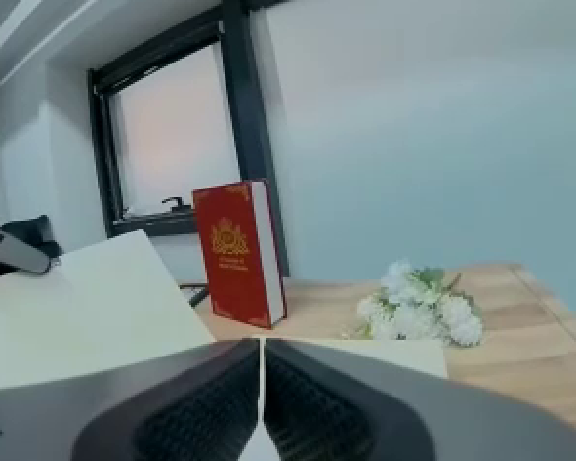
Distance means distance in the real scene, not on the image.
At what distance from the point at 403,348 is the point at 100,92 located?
1.716 m

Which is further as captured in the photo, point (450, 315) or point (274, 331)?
point (274, 331)

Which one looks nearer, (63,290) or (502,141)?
(63,290)

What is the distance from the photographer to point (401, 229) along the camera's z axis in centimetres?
101.5

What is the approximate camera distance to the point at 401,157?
96.5 cm

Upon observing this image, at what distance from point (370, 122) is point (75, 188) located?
54.29 inches

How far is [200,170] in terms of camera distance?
1.240 meters

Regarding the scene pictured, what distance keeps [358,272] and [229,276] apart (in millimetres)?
651

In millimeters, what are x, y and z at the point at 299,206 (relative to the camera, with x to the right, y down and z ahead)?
(46, -92, 1128)

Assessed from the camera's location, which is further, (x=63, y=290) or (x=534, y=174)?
(x=534, y=174)

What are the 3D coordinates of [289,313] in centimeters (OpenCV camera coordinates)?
(0.5, 16.7, 59.0)

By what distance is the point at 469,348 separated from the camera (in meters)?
0.368

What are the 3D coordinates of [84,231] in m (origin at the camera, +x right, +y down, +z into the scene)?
(-1.013, 0.026, 1.289)

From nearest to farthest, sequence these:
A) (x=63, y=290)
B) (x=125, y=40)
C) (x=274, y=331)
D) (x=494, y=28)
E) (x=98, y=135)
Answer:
(x=63, y=290) → (x=274, y=331) → (x=494, y=28) → (x=125, y=40) → (x=98, y=135)

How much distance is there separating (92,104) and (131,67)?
1.079 ft

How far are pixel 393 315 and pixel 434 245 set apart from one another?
667 millimetres

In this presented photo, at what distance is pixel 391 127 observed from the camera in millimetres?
955

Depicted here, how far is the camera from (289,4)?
0.967 m

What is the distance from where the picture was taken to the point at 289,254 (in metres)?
1.183

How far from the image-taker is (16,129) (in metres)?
1.203

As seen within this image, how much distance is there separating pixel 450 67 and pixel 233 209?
884 millimetres

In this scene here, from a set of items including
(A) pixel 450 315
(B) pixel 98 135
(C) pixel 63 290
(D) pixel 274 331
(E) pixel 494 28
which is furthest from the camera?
(B) pixel 98 135

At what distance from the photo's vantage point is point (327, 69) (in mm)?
984
